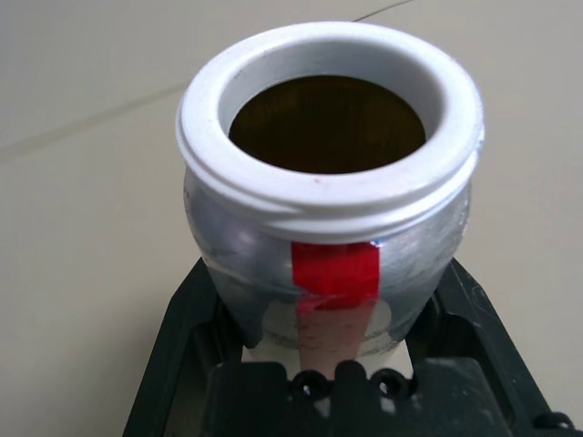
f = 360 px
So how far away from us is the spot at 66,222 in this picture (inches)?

10.0 in or so.

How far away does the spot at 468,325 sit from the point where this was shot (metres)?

It's 0.076 m away.

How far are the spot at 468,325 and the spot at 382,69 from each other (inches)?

About 2.2 in, straight-line.

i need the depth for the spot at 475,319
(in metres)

It's about 0.077 m away.

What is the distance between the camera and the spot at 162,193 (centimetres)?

I'd say 25.6 cm.

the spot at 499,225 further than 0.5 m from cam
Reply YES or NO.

NO

